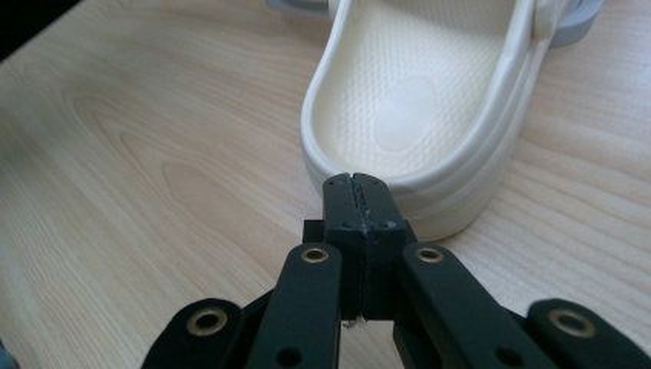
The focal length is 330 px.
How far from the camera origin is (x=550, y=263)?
130 millimetres

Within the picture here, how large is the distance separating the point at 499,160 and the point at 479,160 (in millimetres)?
18

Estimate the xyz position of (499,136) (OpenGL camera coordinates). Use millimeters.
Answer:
(58, 16, -109)

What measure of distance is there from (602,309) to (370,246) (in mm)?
104

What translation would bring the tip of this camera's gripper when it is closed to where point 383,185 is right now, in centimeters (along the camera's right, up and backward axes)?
(0.8, 0.6, 1.5)

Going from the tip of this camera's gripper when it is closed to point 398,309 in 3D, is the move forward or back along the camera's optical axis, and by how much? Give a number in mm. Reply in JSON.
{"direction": "back", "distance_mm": 35}

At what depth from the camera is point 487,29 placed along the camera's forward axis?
16.4 cm

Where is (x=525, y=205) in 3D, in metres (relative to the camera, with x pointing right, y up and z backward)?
(0.087, -0.009, -0.144)

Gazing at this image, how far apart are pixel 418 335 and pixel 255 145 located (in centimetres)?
16.0

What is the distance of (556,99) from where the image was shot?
6.56 inches

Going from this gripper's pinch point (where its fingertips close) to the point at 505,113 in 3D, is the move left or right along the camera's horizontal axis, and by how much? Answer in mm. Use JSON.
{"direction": "right", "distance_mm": 50}

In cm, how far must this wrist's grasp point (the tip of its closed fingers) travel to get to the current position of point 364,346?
6.0

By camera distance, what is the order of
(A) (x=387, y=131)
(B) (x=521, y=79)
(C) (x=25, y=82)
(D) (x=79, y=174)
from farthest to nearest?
(C) (x=25, y=82), (D) (x=79, y=174), (A) (x=387, y=131), (B) (x=521, y=79)

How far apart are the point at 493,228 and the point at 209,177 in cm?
15.5

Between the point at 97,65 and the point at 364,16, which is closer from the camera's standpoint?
the point at 364,16

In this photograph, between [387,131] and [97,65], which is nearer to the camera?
[387,131]

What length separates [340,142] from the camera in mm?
155

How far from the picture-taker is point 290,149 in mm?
196

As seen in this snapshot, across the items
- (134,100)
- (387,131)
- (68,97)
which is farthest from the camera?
(68,97)

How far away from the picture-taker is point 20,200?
240 mm

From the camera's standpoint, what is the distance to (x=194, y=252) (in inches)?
6.98

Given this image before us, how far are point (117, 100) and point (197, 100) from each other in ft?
0.27

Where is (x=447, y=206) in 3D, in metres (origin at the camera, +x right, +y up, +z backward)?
(0.042, -0.008, -0.113)

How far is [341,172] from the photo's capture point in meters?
0.12

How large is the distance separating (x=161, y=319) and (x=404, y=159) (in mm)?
139

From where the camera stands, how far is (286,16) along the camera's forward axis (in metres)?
0.27

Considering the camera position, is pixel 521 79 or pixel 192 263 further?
pixel 192 263
